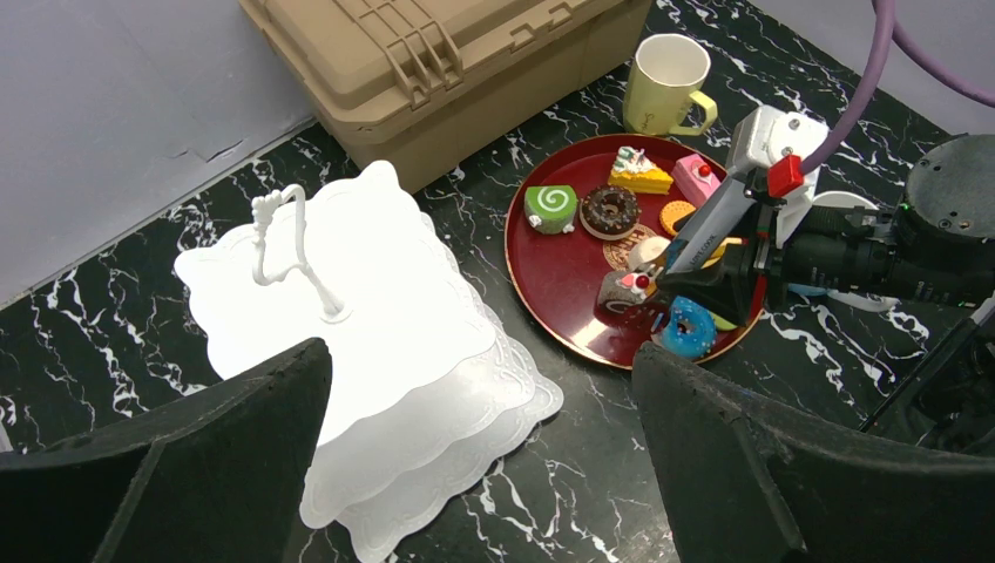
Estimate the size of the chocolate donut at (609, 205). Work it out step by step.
Physical size ≈ 6.7 cm
Edge pixels: (581, 212), (640, 212)
Size in the image = 640 - 581 = 59 px
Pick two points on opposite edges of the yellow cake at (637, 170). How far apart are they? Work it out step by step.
Physical size ≈ 7.1 cm
Edge pixels: (614, 163), (671, 182)
Size in the image = √((671 - 614)² + (182 - 163)²) = 60 px
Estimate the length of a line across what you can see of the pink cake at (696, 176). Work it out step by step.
Physical size ≈ 4.2 cm
Edge pixels: (680, 190), (709, 167)
Size in the image = √((709 - 680)² + (190 - 167)²) = 37 px
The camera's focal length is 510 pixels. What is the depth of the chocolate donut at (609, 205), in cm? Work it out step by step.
Depth = focal length × physical size / size in the image = 510 × 6.7 / 59 = 57.9 cm
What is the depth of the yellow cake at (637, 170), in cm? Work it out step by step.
Depth = focal length × physical size / size in the image = 510 × 7.1 / 60 = 60.4 cm
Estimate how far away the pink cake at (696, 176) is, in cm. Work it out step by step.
Depth = focal length × physical size / size in the image = 510 × 4.2 / 37 = 57.9 cm
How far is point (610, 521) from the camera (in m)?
0.485
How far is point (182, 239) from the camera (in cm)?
61.8
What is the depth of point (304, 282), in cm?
30.6
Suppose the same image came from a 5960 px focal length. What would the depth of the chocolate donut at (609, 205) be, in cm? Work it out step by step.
Depth = focal length × physical size / size in the image = 5960 × 6.7 / 59 = 676.8 cm
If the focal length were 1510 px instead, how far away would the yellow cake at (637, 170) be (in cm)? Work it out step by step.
Depth = focal length × physical size / size in the image = 1510 × 7.1 / 60 = 178.7 cm
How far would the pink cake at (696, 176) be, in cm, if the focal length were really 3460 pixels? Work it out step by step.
Depth = focal length × physical size / size in the image = 3460 × 4.2 / 37 = 392.8 cm
